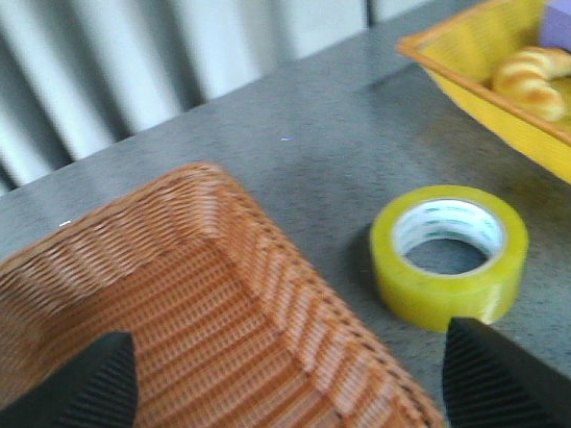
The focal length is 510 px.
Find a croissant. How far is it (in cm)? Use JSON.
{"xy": [523, 77], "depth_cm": 52.9}
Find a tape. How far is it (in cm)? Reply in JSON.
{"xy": [470, 216], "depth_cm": 41.5}
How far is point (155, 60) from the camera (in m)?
0.63
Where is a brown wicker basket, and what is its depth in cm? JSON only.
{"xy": [273, 398], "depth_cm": 36.2}
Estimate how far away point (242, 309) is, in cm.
42.4
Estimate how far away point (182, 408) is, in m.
0.37
